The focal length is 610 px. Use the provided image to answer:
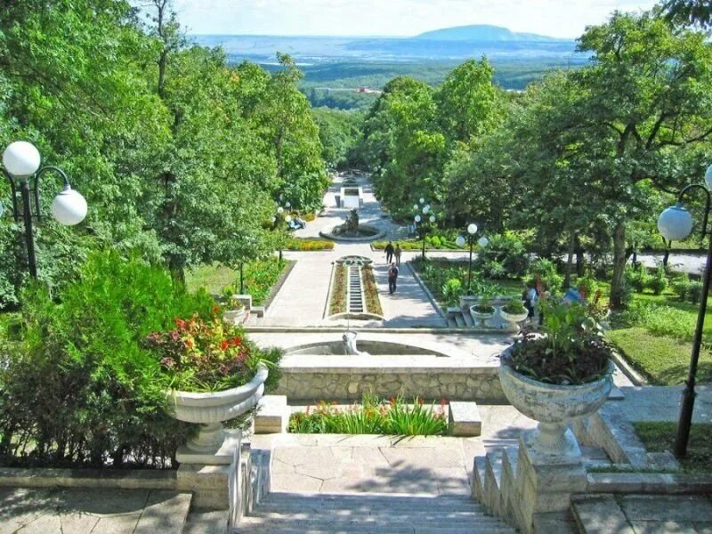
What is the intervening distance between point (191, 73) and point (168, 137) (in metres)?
4.20

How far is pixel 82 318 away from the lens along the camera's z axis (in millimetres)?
4312

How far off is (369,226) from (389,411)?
2933 centimetres

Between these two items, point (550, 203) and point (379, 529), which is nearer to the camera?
point (379, 529)

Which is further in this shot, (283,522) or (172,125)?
(172,125)

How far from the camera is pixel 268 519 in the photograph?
4816 mm

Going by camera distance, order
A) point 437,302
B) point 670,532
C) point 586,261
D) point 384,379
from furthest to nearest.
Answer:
point 586,261 → point 437,302 → point 384,379 → point 670,532

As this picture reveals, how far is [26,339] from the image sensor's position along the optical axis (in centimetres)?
432

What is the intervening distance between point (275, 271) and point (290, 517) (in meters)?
18.6

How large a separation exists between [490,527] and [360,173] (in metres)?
65.5

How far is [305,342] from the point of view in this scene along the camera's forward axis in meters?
11.8

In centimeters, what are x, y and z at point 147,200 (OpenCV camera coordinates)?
(-501, -159, 1466)

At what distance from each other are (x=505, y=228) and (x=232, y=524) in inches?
837

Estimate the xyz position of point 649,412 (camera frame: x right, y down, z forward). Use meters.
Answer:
(3.75, 1.86, 7.80)

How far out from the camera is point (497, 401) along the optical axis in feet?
30.0

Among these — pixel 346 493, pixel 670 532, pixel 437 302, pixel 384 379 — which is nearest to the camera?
pixel 670 532

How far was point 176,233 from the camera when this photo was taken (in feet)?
50.7

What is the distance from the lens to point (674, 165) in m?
14.9

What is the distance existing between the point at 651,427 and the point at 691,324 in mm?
7820

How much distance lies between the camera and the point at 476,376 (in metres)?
9.06

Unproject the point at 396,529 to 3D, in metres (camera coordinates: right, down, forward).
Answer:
(0.30, 1.96, 4.56)

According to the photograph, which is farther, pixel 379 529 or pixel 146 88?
pixel 146 88

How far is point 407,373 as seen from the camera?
8961 mm
